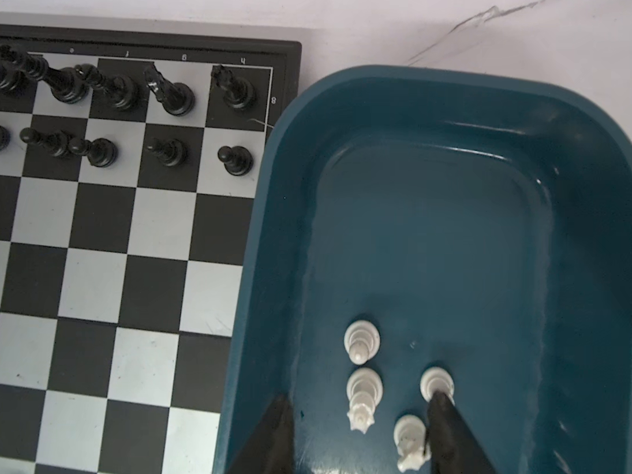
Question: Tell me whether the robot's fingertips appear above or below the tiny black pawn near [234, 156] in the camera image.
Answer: below

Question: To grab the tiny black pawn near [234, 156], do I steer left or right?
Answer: left

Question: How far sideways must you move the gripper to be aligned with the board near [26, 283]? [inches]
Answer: 7.3 in to the left

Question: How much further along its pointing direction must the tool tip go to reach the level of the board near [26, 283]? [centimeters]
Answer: about 11.5 cm

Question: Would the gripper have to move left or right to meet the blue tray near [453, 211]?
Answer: right

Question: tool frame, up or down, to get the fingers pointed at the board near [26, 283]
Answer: down

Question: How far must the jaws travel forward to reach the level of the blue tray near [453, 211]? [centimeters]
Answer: about 13.3 cm

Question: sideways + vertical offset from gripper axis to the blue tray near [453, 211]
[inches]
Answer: 2.3 in to the right; 0.8 in down

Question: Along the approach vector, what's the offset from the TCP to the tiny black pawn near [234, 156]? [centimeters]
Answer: about 12.8 cm

